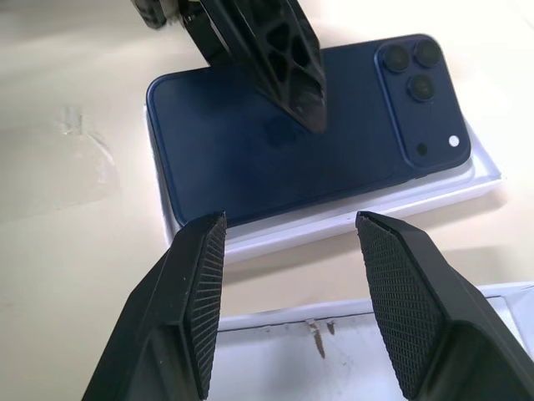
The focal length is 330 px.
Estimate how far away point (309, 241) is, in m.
0.153
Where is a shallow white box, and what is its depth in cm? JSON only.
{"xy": [294, 229], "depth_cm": 15.3}
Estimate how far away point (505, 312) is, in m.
0.144
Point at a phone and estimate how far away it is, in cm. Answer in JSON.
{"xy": [394, 100], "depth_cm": 16.6}
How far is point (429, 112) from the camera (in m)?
0.168
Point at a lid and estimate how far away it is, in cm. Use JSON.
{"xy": [268, 37], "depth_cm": 10.7}
